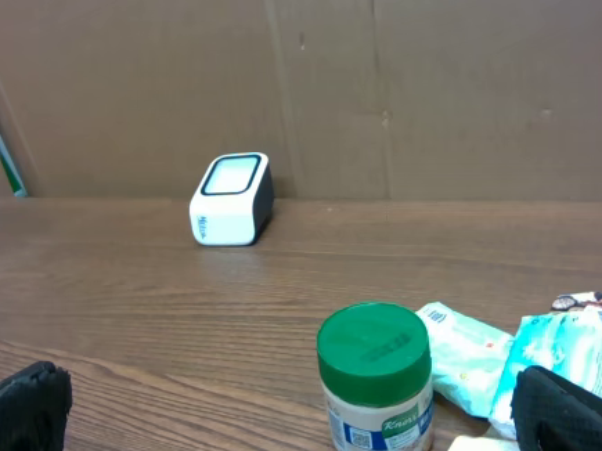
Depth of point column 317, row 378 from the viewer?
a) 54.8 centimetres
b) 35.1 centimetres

b) 35.1 centimetres

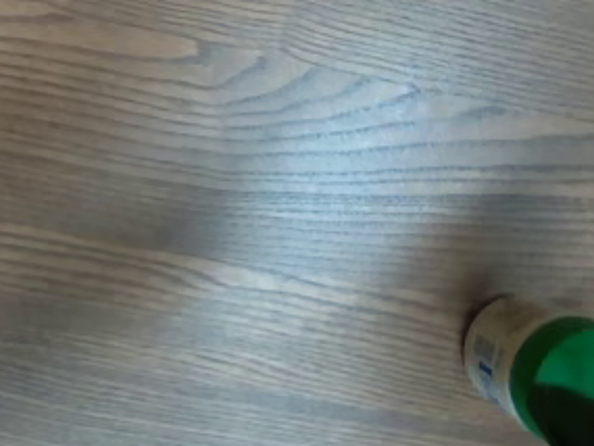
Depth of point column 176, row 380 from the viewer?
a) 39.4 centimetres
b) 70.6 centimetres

a) 39.4 centimetres

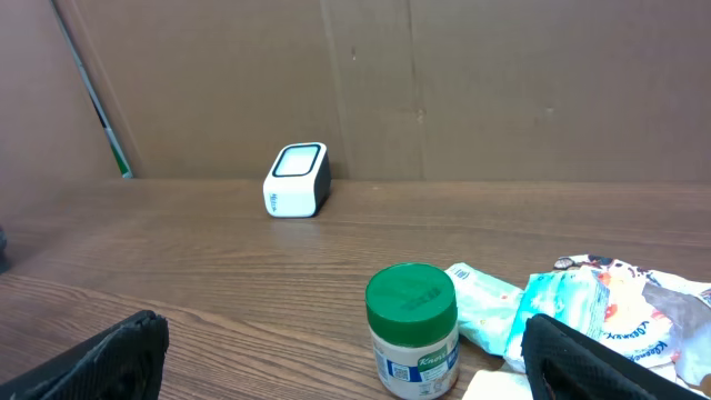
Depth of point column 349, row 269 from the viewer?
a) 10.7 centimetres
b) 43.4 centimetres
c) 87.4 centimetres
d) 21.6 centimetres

b) 43.4 centimetres

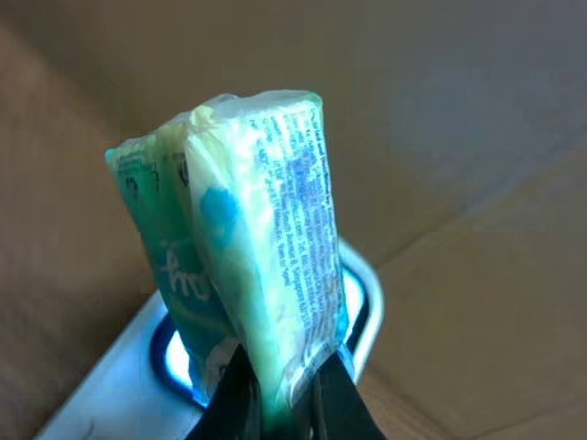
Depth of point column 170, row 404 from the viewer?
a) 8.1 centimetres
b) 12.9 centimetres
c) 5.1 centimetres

b) 12.9 centimetres

